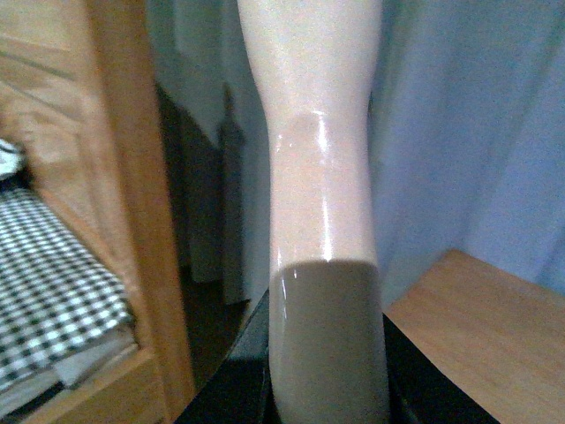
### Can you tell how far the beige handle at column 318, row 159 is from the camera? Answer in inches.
3.0 in.

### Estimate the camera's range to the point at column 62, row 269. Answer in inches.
20.7 in.

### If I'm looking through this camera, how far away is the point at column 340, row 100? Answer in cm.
8.1 cm.

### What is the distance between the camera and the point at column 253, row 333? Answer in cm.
7.7 cm.

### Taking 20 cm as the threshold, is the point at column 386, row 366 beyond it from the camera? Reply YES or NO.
NO.

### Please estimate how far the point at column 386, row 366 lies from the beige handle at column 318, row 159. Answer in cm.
4.4 cm.

